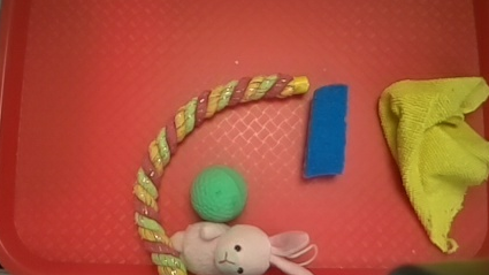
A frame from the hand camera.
Prompt: The sponge located at column 327, row 122 length?
[1] 64.1 cm [2] 6.8 cm [3] 30.4 cm [4] 14.4 cm
Response: [2] 6.8 cm

Prompt: Width across the sponge located at column 327, row 122, please.
[1] 2.8 cm [2] 1.4 cm
Response: [1] 2.8 cm

Prompt: What's the camera depth reading for the sponge located at column 327, row 122?
[1] 17.6 cm [2] 28.3 cm [3] 45.7 cm
Response: [2] 28.3 cm

